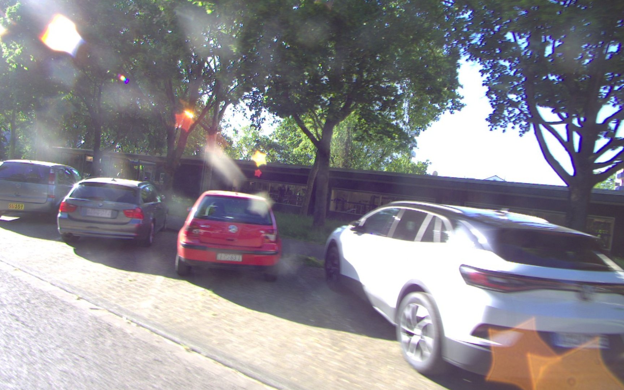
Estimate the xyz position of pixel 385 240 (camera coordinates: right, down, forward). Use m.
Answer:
(0.94, 0.56, 4.58)

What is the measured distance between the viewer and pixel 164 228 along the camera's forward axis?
1052 cm

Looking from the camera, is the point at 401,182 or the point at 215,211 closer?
the point at 215,211

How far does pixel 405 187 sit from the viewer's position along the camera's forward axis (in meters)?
25.0

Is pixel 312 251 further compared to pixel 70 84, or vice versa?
pixel 70 84

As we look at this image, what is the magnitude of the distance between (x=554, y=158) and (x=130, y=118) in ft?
90.8

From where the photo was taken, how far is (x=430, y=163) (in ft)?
214

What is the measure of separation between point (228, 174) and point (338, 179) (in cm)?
1069

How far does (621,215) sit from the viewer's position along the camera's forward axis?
64.8 ft

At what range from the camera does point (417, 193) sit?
24.6 metres

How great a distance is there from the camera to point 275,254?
18.7 feet

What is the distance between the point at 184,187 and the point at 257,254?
31282 millimetres

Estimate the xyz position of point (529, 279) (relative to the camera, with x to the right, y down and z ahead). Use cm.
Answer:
(169, 64, 281)

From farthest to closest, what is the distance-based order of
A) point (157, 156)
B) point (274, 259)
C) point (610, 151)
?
1. point (157, 156)
2. point (610, 151)
3. point (274, 259)

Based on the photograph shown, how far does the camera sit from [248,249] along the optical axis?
5.50 m

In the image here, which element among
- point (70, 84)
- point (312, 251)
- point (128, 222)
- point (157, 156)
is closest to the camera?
point (128, 222)

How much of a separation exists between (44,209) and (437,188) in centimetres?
2116

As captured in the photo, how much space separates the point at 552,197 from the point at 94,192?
21360 millimetres

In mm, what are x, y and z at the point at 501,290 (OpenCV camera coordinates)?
(1503, 731, 2853)

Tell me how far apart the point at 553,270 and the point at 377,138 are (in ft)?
38.7

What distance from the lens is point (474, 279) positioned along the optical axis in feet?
9.61

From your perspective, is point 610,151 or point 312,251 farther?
point 610,151

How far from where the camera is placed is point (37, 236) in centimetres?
785
